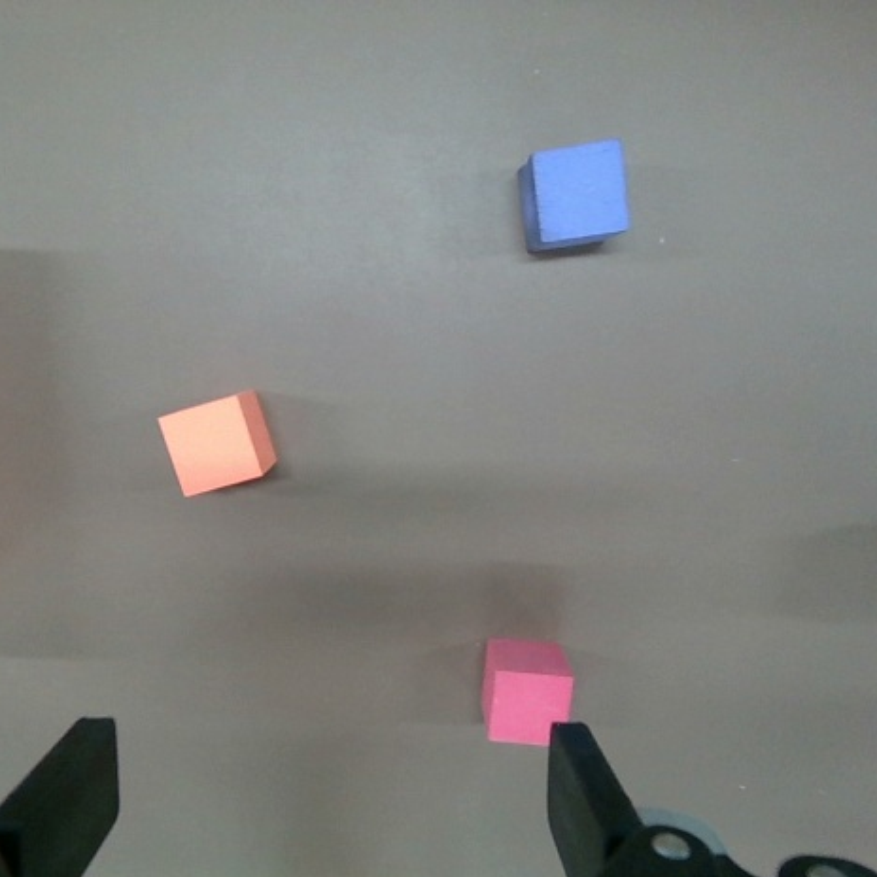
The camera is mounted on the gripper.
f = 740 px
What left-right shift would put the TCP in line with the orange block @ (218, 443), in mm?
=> Left by 106 mm
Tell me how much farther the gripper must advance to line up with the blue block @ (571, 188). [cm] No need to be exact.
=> 33 cm
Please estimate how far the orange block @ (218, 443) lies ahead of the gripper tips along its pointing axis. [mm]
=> 359 mm
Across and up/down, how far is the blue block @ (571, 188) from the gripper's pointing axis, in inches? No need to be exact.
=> Right by 5 in, up by 8 in
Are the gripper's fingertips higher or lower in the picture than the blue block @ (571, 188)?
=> Lower
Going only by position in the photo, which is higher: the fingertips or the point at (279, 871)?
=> The fingertips
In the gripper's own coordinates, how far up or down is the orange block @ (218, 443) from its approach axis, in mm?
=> Up by 44 mm
